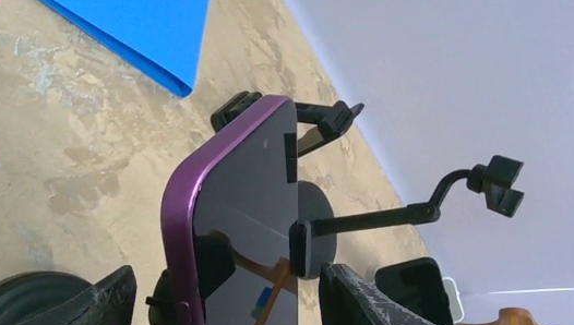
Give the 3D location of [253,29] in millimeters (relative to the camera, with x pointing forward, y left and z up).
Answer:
(535, 38, 147)

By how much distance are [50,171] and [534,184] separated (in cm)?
73.2

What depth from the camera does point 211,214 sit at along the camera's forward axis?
0.349 ft

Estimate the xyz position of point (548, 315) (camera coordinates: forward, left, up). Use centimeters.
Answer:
(94.9, -52.6, -31.0)

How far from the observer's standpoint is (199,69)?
0.439m

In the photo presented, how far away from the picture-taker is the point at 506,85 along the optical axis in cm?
65.7

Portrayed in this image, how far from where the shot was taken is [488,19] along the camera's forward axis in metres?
0.597

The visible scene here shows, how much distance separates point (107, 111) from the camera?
1.113 ft

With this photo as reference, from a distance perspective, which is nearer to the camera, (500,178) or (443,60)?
(500,178)

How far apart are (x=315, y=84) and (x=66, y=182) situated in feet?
1.329

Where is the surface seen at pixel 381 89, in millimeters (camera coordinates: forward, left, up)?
(708, -137, 106)

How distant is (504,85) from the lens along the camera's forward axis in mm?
658

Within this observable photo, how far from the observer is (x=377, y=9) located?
2.037ft

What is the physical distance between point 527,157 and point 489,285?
1.288 feet

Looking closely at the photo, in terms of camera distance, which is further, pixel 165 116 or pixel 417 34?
pixel 417 34

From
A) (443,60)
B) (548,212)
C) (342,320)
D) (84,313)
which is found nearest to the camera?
(84,313)

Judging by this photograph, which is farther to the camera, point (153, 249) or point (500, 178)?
point (500, 178)

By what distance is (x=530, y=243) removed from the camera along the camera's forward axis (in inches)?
34.73

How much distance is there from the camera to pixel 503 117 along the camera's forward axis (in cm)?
69.5

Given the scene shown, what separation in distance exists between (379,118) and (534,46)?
227mm

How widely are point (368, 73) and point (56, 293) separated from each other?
0.538 meters

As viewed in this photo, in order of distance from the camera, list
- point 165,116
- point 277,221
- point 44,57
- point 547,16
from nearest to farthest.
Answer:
point 277,221
point 44,57
point 165,116
point 547,16

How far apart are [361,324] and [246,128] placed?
56 millimetres
